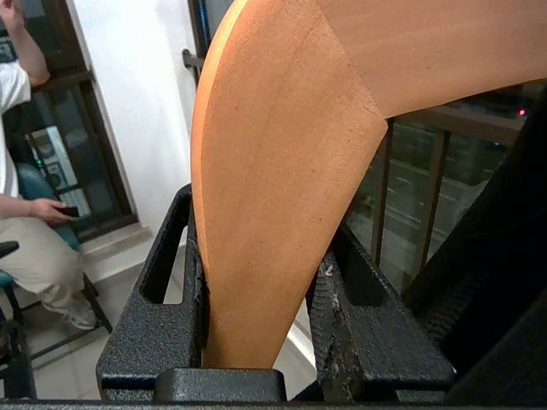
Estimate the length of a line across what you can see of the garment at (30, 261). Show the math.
True size ≈ 20.0 cm
Endpoints: (15, 281), (54, 231)
Size in pixels = sqrt((54 - 15)^2 + (281 - 231)^2) = 63 px
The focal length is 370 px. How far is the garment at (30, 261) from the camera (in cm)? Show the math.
Depth = focal length * true size / size in pixels = 370 * 20.0 / 63 = 117.5 cm
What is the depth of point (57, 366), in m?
1.539
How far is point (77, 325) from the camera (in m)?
1.558
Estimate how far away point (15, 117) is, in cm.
151.2
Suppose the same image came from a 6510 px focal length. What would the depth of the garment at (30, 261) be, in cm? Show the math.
Depth = focal length * true size / size in pixels = 6510 * 20.0 / 63 = 2066.7 cm
